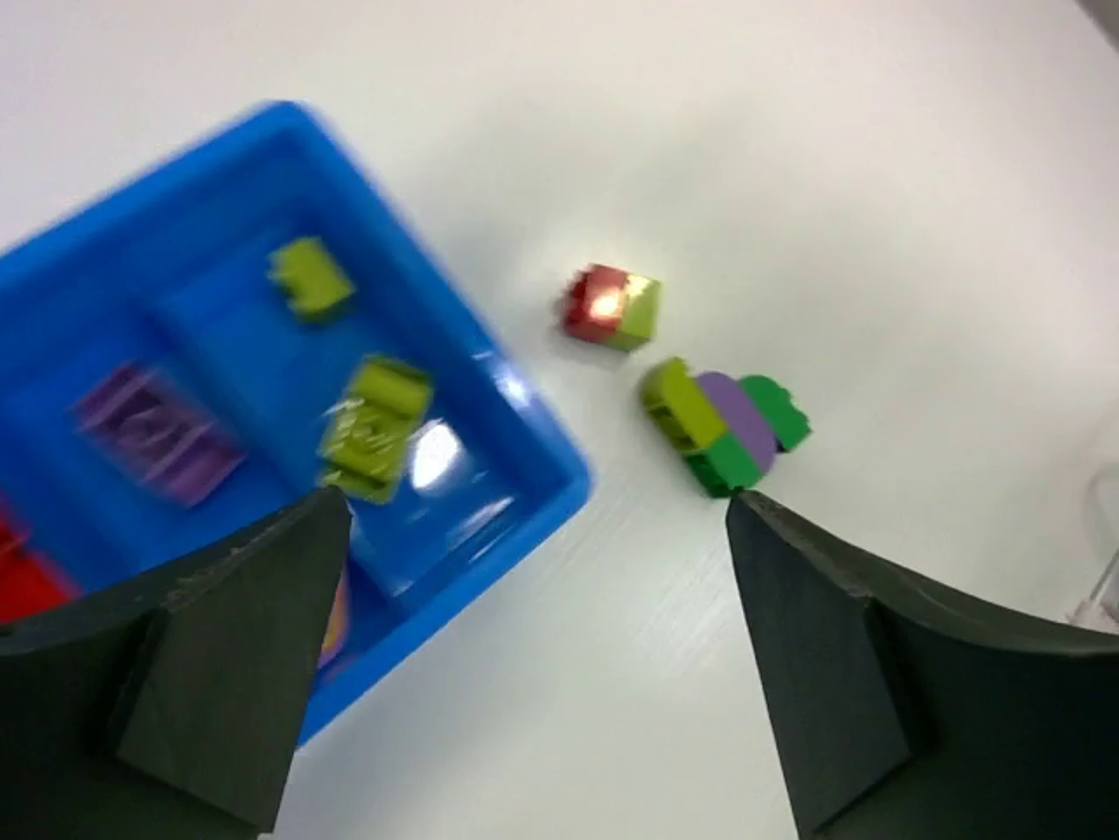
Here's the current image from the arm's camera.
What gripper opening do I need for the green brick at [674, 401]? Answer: Roughly 29 mm
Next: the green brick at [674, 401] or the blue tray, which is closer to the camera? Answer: The blue tray
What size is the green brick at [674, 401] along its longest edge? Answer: Roughly 47 mm
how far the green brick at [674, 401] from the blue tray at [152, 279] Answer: Roughly 243 mm
